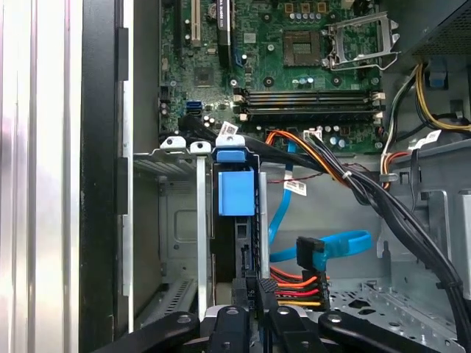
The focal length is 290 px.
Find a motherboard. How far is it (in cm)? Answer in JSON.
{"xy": [246, 62], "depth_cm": 31.9}
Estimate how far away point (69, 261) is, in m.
0.327
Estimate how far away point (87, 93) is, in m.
0.160
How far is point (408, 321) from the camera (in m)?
0.226
